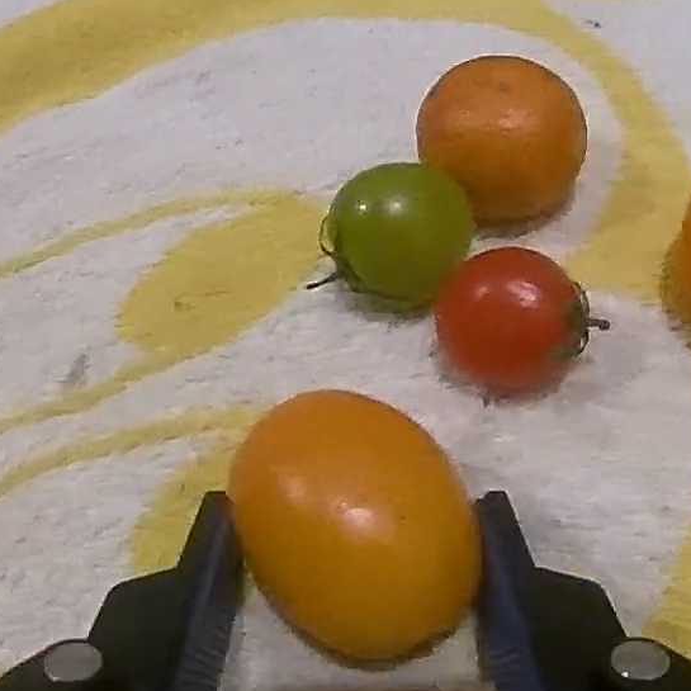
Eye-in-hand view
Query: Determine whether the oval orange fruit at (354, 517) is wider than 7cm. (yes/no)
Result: no
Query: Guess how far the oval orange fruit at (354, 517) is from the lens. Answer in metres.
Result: 0.105
